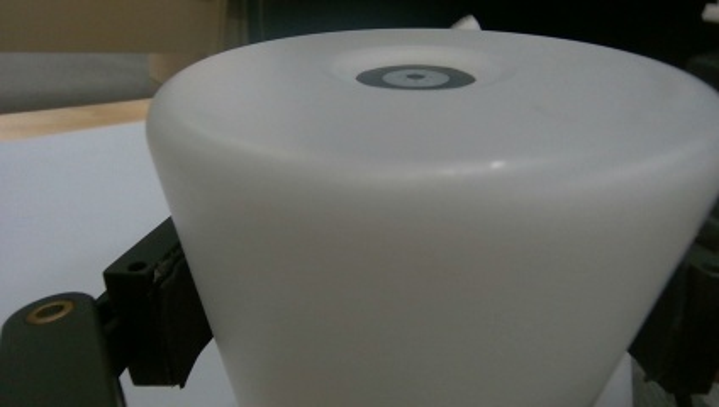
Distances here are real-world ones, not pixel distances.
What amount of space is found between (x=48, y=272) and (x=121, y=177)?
4.31 inches

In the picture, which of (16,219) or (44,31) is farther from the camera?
(44,31)

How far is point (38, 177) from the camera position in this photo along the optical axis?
281 millimetres

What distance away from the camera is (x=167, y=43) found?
1.596 meters

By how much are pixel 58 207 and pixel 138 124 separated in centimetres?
14.9

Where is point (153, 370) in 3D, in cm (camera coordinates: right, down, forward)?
(-4.2, 3.4, 7.4)

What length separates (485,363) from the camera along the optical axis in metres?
0.050

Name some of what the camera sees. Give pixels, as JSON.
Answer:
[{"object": "cup", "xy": [424, 221]}]

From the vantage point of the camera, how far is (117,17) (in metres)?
1.406

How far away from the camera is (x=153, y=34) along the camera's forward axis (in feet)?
5.039

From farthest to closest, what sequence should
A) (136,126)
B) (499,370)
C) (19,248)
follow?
(136,126), (19,248), (499,370)

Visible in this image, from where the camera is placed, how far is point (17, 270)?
215 millimetres

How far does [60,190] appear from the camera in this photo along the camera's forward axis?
0.907ft

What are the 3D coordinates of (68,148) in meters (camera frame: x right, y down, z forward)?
(-0.255, -0.048, 0.320)

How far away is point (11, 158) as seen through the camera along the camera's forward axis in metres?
0.290

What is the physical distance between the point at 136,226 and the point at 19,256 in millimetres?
65

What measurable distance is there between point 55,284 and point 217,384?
0.117 meters
